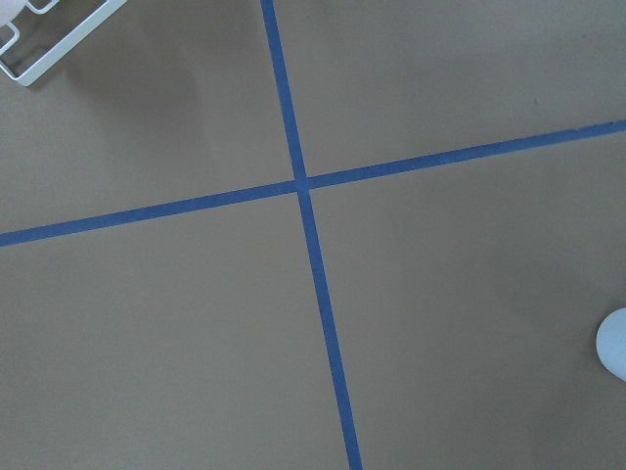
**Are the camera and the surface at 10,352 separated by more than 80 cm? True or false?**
false

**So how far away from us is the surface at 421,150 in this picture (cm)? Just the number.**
37.3

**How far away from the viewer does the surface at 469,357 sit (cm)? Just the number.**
36.7

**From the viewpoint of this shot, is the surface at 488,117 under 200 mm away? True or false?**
false

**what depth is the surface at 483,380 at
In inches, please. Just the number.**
14.5

